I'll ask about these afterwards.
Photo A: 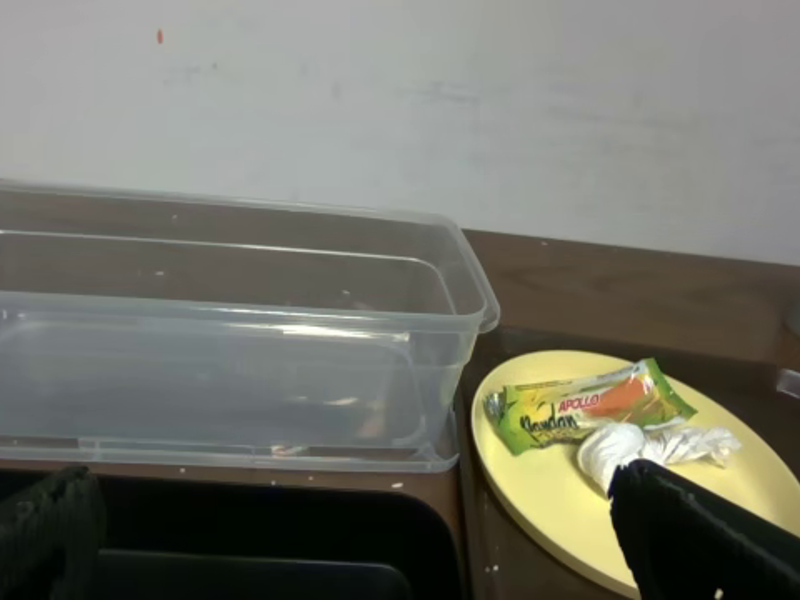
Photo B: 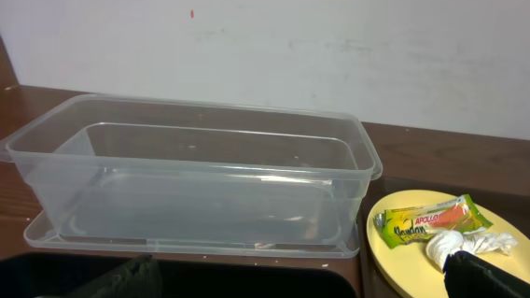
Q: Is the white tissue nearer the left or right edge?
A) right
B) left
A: A
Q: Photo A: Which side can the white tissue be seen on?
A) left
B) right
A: B
